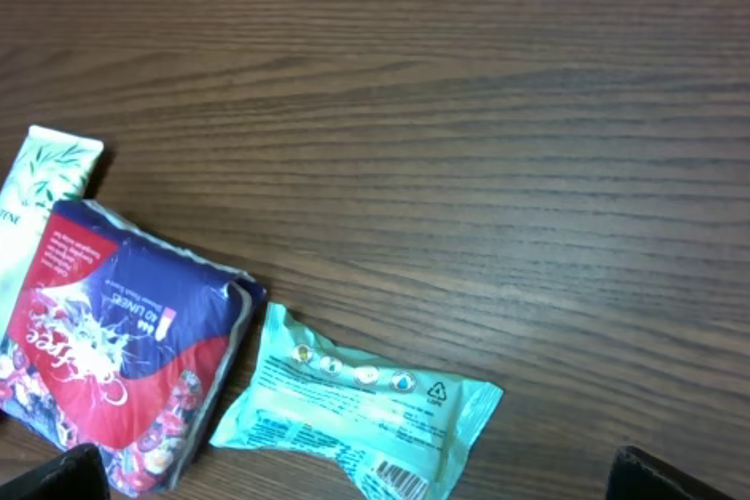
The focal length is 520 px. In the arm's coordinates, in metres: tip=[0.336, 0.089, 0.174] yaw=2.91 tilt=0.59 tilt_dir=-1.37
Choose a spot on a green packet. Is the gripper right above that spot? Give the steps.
Green packet: at (338, 405)
Spot straight below the gripper: (445, 391)
Gap right in the picture ≈ -0.052 m
Gap up in the picture ≈ -0.007 m
Picture right, in the arm's axes = (cos(yaw), sin(yaw)) = (cos(2.91), sin(2.91)) = (-0.973, 0.230)
Picture up, in the arm's axes = (-sin(yaw), cos(yaw)) = (-0.230, -0.973)
Move = gap right × picture right + gap up × picture up = -0.052 × (-0.973, 0.230) + (-0.007) × (-0.230, -0.973) = (0.052, -0.005) m
Goal = tip + move = (0.336, 0.089) + (0.052, -0.005) = (0.388, 0.084) m
Distance to move = √(0.052² + (-0.005)²) = 0.052 m
Lined up (within 0.02 m)? 0.052 ≥ 0.02, so no
